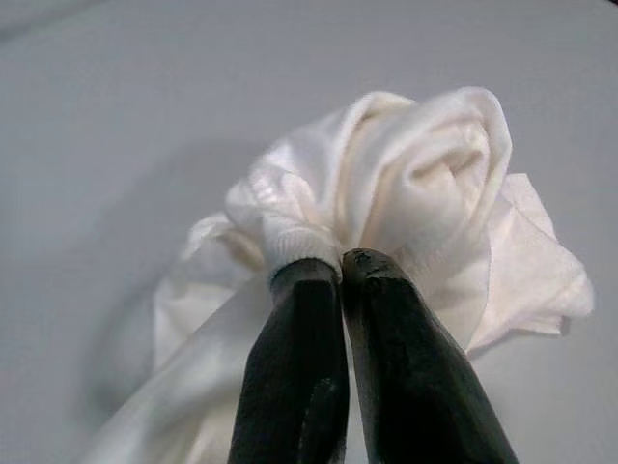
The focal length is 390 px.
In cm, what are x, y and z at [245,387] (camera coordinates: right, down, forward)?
(-1.0, 2.6, 6.4)

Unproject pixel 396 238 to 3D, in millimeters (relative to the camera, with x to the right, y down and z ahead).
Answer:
(26, 3, 111)

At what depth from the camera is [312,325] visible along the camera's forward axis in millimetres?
65

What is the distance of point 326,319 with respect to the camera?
0.218 ft

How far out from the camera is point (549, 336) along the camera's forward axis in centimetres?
18.4

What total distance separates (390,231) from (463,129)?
40 millimetres

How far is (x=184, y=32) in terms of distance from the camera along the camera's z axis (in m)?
0.318

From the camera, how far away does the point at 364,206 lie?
0.113m

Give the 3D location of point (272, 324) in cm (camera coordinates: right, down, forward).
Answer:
(-0.6, 1.7, 7.0)

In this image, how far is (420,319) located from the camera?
67 mm

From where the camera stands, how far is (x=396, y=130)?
4.63 inches

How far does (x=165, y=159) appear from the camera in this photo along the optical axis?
0.239m

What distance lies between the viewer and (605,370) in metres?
0.182

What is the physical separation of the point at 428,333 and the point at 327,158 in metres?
0.069

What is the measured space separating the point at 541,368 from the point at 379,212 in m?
0.128

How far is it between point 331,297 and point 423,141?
0.218ft

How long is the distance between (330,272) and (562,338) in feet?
0.526

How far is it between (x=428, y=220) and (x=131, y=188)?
0.180 metres
